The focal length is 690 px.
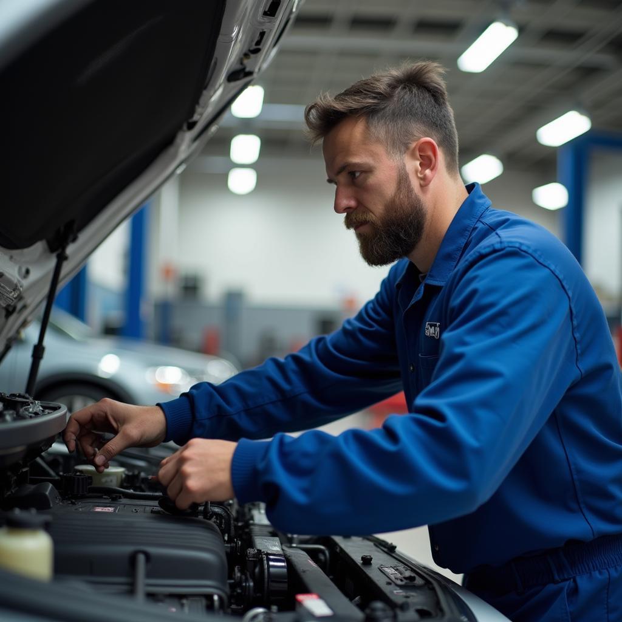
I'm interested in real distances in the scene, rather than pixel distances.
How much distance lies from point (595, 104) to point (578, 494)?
35.5ft

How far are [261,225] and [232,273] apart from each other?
116 centimetres

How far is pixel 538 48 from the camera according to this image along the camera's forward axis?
8.44m

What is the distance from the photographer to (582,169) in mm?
7855

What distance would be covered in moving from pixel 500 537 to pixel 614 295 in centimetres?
1242

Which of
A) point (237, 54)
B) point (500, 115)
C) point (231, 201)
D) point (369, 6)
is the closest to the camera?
point (237, 54)

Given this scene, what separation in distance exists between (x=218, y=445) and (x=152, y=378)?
141 inches

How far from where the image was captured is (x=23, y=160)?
126cm

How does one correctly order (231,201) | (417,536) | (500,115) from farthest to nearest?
(231,201) → (500,115) → (417,536)

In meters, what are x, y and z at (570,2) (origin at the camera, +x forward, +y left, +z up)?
(7.16, -2.70, 3.22)

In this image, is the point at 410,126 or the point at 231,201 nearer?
the point at 410,126

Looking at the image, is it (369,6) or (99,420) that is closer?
(99,420)

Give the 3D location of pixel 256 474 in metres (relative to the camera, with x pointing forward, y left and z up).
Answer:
(0.95, 0.08, -0.23)

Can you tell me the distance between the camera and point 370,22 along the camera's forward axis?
7965 millimetres

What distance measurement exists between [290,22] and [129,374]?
3308 mm

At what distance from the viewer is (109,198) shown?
1.77 meters

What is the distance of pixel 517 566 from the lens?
1.17 meters

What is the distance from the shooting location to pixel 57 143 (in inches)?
50.4

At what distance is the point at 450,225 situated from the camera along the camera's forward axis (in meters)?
1.33

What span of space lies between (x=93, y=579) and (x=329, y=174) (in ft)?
2.74

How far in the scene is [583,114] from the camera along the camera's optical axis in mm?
8898

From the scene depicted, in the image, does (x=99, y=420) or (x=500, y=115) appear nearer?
(x=99, y=420)

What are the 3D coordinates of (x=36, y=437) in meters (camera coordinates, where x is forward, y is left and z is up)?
(1.02, 0.41, -0.19)
